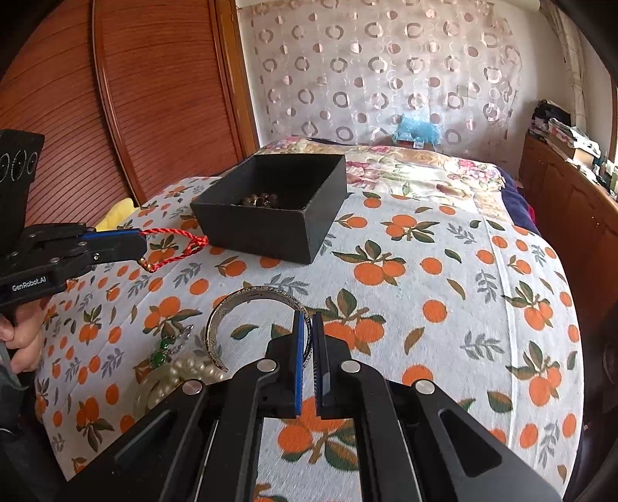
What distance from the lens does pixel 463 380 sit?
4.61 inches

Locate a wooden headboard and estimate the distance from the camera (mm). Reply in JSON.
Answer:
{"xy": [135, 97], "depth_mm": 589}

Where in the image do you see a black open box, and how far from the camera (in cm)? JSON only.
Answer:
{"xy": [270, 232], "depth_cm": 19.9}

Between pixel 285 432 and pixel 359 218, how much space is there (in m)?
0.215

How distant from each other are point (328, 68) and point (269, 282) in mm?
2052

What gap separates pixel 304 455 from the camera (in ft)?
0.336

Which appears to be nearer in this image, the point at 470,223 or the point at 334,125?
the point at 470,223

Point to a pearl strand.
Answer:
[185,371]

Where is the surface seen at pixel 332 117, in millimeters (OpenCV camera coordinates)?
(216, -1237, 1795)

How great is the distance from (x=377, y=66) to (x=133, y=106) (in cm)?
169.6

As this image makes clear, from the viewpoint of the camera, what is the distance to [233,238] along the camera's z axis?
0.227 m

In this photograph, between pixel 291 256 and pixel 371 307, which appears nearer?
pixel 371 307

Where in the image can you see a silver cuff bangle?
(247,309)

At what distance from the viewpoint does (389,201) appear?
10.57 inches

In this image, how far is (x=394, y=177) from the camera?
0.948m

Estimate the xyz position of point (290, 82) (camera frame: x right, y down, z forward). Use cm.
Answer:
(-15.5, -156.9, 167.0)

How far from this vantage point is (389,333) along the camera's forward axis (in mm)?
154

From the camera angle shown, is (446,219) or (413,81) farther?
(413,81)

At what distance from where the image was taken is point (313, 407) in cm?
12.5

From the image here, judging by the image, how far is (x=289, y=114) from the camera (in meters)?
1.899

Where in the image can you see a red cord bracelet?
(174, 247)

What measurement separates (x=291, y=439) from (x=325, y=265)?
144mm
